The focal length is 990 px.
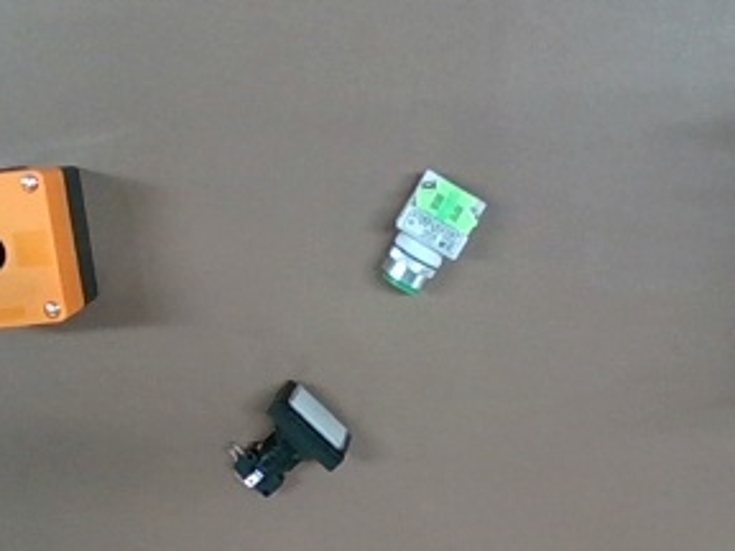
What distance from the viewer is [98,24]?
54.4 centimetres

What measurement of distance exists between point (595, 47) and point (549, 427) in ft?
0.715

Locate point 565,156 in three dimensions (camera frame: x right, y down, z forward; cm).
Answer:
(11.1, -6.6, 55.5)

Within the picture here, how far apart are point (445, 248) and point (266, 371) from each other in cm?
12.8

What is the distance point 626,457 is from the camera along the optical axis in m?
0.583

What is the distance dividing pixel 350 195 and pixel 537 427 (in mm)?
175

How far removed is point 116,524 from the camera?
0.589 meters

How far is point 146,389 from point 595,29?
0.324m

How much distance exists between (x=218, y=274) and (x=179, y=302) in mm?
28

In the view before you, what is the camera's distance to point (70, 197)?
0.530m

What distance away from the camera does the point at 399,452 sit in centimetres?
58.2

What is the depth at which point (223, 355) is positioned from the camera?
22.54 inches

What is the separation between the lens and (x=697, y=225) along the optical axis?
0.561 meters

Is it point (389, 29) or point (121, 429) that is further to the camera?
point (121, 429)

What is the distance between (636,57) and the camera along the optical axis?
547 mm

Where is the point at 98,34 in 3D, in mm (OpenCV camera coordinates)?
(-144, -129, 544)

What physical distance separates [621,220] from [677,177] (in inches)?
1.55

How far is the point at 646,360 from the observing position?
57.3 cm

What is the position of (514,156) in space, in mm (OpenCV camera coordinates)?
(82, -65, 555)

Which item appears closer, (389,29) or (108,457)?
(389,29)

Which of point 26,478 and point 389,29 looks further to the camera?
point 26,478
